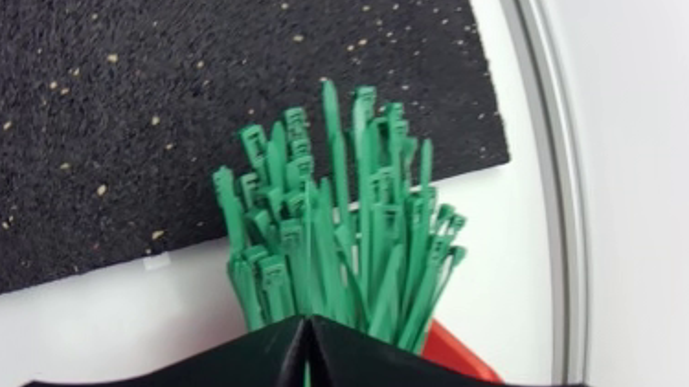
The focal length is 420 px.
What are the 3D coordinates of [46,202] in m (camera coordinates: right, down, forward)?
(-0.147, 0.003, 0.170)

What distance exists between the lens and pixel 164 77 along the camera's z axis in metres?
0.207

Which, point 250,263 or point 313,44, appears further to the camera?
point 313,44

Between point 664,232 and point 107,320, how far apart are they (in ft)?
1.635

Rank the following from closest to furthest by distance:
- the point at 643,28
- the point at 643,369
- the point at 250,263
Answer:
the point at 250,263, the point at 643,28, the point at 643,369

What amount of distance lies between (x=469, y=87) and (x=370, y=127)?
0.692ft

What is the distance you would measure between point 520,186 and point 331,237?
0.999 ft

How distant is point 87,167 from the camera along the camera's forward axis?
18.3 cm

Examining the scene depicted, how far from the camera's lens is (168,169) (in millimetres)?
206

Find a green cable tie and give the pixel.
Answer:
(322,268)

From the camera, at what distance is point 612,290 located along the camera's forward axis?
0.410 metres

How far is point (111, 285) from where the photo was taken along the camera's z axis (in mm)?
196

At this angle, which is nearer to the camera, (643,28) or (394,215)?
(394,215)

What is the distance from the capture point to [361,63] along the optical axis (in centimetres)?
28.0

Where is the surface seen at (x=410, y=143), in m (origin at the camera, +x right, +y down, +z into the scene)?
(0.029, -0.022, 0.181)

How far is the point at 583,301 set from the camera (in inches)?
16.35

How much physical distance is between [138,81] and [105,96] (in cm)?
2.0

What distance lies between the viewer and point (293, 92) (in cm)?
25.0
